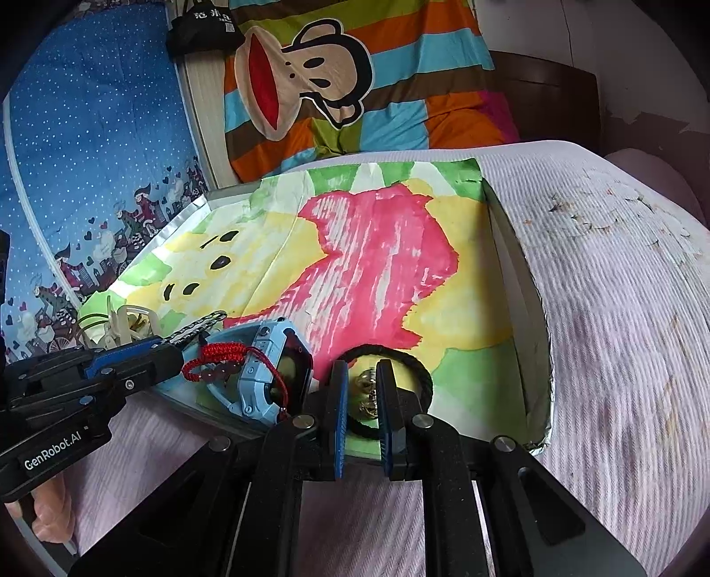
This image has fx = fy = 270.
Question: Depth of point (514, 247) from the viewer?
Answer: roughly 15.7 centimetres

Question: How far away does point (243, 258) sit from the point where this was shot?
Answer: roughly 23.5 centimetres

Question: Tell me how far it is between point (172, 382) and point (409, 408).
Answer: roughly 15.5 centimetres

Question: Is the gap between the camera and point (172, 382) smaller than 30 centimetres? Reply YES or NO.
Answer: YES

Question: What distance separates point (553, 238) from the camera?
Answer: roughly 17.2 centimetres

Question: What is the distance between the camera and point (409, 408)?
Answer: roughly 8.5 centimetres

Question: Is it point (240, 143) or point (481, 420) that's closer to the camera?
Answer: point (481, 420)

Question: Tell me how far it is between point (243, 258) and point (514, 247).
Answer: roughly 22.4 centimetres

